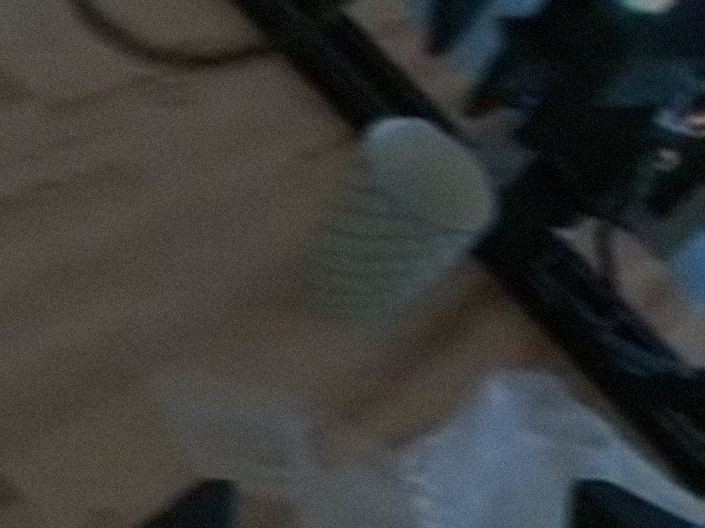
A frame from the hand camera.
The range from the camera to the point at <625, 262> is 30.0 inches.
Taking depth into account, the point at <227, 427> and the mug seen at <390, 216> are 5.7 inches apart.
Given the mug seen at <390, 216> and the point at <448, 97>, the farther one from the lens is the point at <448, 97>.
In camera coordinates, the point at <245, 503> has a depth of 18.0 inches.
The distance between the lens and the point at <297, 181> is 25.0 inches.
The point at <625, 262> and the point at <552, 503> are 15.0 inches apart.
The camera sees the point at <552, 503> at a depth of 16.5 inches.
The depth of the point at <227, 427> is 18.9 inches.
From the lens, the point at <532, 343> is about 25.4 inches away.
